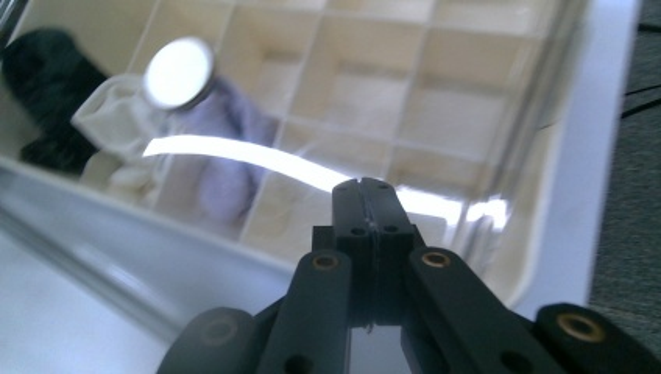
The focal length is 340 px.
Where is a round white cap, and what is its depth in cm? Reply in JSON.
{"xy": [180, 69], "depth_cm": 15.5}
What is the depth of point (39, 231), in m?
0.262
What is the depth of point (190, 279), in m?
0.223
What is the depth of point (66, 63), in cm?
19.1
